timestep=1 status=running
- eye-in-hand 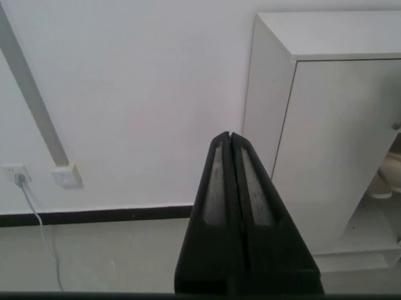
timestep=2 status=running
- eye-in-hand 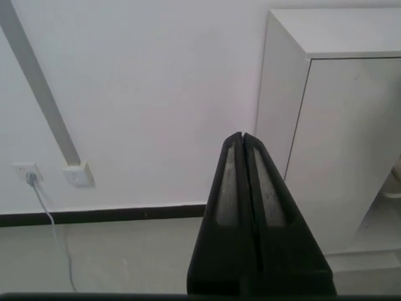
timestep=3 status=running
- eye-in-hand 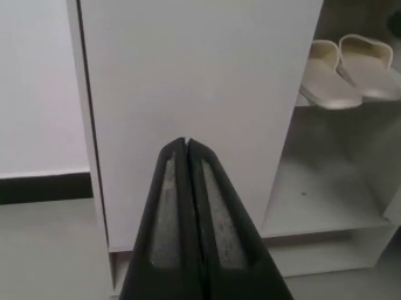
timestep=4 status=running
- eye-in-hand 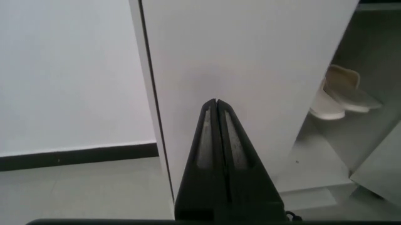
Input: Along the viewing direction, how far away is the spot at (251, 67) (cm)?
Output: 27.9cm.
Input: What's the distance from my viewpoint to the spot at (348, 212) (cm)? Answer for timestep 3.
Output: 76.4cm.
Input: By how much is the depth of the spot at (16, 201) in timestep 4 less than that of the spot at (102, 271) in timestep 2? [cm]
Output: 34.9cm.
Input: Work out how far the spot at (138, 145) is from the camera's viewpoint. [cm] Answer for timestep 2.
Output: 94.6cm.
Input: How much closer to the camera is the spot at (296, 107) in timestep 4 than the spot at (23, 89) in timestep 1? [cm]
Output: 42.8cm.
